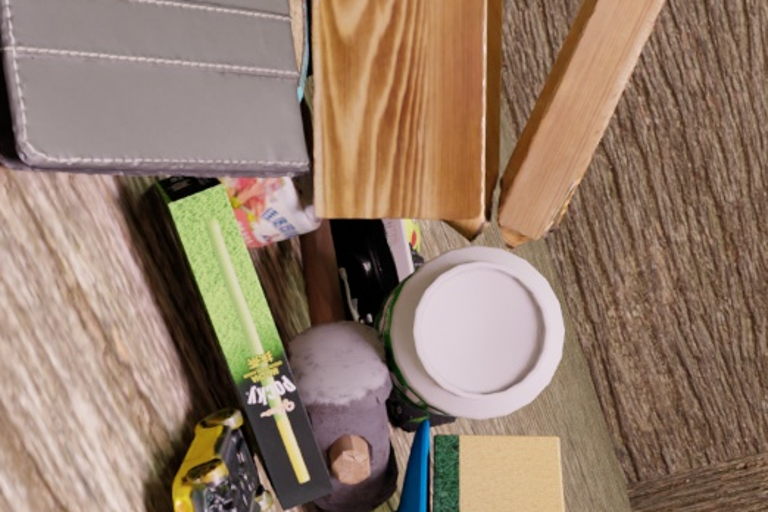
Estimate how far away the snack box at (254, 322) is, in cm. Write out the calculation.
Edge pixels: (184, 176), (311, 503)
Physical size ≈ 16.2 cm
Size in the image = sqrt((311 - 184)^2 + (503 - 176)^2) = 351 px
Focal length ≈ 1350 px
Depth = focal length * physical size / size in the image = 1350 * 16.2 / 351 = 62.3 cm
